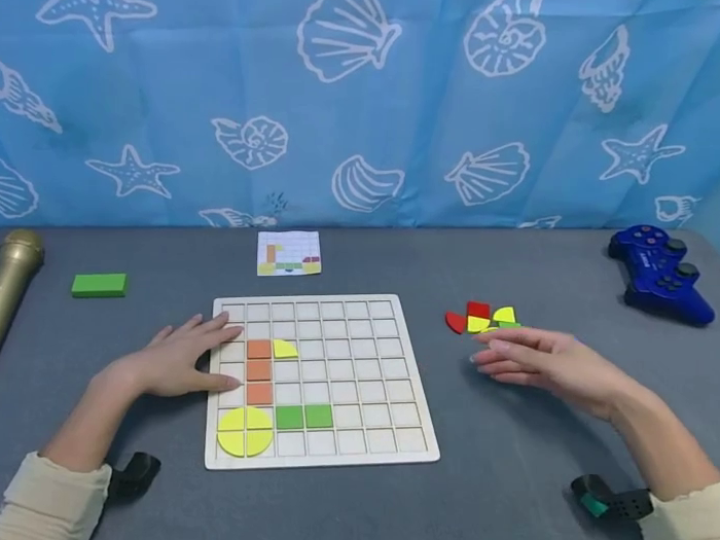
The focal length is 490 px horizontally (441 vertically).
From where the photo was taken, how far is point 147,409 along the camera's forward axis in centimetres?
46.0

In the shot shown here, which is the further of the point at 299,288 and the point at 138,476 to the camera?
the point at 299,288

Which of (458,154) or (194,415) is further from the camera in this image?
(458,154)

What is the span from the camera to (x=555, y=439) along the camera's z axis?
49.3 centimetres

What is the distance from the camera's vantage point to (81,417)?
1.200 feet

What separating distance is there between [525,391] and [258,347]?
28.5cm

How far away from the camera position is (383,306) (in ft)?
1.95

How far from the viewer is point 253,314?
560mm

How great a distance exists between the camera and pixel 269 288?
599mm

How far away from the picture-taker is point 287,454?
44.9 cm

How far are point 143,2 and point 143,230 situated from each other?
0.32 m

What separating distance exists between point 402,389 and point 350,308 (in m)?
0.13

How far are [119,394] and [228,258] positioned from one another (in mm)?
284

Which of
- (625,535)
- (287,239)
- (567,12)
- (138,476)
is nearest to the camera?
(138,476)

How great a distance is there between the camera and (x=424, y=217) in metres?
0.70

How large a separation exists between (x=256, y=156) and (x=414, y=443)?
396 mm

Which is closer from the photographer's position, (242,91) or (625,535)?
(625,535)

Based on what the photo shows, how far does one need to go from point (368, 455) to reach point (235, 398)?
146 millimetres

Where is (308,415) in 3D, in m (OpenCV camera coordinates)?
(-0.052, 0.162, 0.479)

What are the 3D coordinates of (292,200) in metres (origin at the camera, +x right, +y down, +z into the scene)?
(-0.090, -0.103, 0.651)

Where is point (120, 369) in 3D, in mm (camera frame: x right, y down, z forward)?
(-209, 96, 397)

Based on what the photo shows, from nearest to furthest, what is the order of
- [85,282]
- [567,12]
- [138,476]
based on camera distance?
[138,476] < [567,12] < [85,282]

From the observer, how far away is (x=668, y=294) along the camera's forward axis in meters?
0.61
